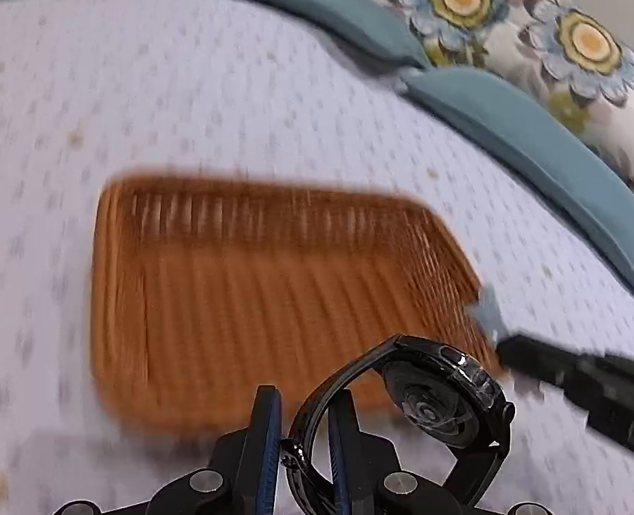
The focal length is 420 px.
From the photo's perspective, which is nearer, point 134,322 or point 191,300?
point 134,322

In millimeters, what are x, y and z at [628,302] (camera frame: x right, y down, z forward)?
(548, 67, 597)

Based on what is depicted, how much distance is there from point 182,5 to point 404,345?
879 millimetres

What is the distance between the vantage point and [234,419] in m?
0.19

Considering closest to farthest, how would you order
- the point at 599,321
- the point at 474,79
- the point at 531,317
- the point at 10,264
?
the point at 10,264
the point at 531,317
the point at 599,321
the point at 474,79

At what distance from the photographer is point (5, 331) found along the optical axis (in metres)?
0.21

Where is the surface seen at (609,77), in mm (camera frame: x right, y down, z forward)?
(646, -412, 716)

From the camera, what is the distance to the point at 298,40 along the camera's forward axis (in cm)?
75.2

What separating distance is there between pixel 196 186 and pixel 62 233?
0.11m

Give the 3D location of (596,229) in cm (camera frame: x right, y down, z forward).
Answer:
(50.3, -5.9, 64.6)

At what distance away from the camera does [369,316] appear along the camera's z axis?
0.34m

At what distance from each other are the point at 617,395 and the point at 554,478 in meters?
0.23

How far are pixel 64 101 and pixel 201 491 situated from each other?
0.48 meters

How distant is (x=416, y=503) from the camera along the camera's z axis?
68mm

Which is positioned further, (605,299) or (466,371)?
(605,299)

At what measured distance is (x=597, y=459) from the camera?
12.91 inches

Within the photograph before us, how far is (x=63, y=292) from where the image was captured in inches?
9.94

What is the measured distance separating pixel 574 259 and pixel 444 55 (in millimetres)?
558

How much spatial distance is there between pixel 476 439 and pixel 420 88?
72.6 cm

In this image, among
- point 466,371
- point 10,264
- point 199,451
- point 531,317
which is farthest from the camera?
point 531,317

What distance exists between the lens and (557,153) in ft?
2.24

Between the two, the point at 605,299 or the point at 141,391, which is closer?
the point at 141,391

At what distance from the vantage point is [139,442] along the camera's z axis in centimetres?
20.7
